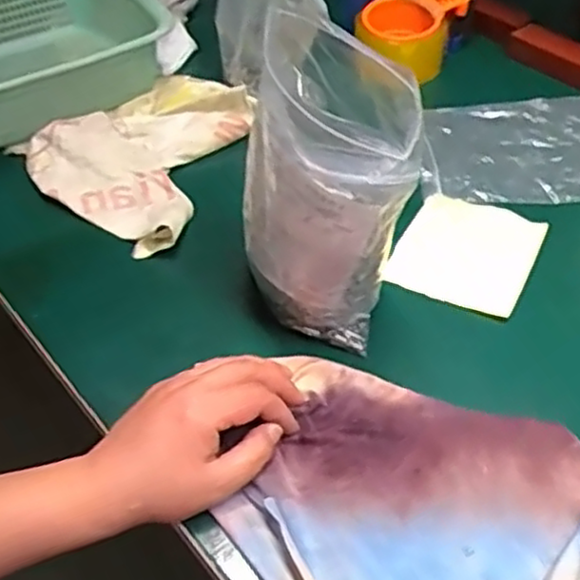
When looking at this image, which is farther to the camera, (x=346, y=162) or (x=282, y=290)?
(x=282, y=290)

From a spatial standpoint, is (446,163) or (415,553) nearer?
(415,553)

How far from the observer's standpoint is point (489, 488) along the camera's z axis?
0.430 metres

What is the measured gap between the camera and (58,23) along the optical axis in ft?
2.685

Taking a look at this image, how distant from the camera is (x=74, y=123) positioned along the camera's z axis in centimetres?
65.5

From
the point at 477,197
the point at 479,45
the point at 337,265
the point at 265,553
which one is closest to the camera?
the point at 265,553

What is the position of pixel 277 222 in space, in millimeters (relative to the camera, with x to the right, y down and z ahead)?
(-8, -42, 447)

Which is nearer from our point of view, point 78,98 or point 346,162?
point 346,162

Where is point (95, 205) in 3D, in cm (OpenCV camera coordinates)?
(-16.6, -7.2, 61.7)

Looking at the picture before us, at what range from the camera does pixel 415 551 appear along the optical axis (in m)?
0.403

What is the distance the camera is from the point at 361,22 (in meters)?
0.736

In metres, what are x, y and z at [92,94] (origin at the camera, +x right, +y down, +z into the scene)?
(-0.183, -0.181, 0.671)

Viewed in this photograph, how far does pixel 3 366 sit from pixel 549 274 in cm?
141.8

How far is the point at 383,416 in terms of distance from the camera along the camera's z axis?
0.465 meters

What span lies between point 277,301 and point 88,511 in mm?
180

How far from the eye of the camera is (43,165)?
63.7cm

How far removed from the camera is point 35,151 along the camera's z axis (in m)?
0.645

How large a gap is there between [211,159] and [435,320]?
0.273m

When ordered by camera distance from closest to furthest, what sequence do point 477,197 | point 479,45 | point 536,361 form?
point 536,361, point 477,197, point 479,45

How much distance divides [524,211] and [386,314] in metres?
0.177

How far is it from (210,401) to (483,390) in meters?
0.201

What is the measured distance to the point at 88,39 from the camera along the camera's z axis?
842 millimetres

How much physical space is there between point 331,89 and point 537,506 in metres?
0.277
